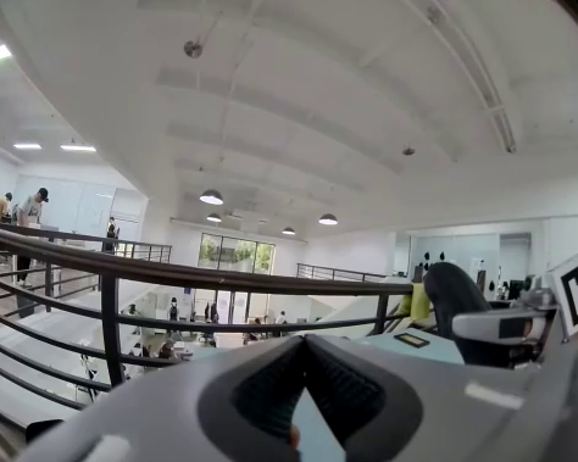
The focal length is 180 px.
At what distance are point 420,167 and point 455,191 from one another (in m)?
0.98

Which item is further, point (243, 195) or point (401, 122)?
point (243, 195)

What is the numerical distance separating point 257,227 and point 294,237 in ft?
4.52

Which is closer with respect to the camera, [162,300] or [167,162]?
[167,162]

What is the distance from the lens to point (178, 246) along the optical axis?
5.56m

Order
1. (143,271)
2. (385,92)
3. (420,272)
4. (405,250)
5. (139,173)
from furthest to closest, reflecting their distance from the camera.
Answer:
1. (405,250)
2. (420,272)
3. (139,173)
4. (385,92)
5. (143,271)

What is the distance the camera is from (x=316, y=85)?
7.935 ft

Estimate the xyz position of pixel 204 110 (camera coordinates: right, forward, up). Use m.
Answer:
(-1.569, 2.961, 2.262)

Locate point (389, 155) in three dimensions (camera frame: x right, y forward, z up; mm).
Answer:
(2170, 3581, 1689)

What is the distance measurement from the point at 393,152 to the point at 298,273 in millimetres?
4725

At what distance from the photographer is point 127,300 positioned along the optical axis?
2761 mm

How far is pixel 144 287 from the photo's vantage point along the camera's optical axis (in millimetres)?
3705

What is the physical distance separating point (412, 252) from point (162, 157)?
7466 millimetres

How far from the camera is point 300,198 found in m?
5.79

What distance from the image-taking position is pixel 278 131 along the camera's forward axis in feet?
11.40

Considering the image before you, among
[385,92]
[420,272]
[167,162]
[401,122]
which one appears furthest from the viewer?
[167,162]

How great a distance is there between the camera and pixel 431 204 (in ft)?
11.67

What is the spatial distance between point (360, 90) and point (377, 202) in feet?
10.27

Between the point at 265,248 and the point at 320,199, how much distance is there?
2.57 metres

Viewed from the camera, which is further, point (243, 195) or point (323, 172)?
point (243, 195)

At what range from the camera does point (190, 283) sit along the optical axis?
613 mm

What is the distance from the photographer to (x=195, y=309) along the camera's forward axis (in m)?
5.71

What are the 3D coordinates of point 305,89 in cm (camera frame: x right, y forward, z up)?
(23.9, 251.9, 222.9)
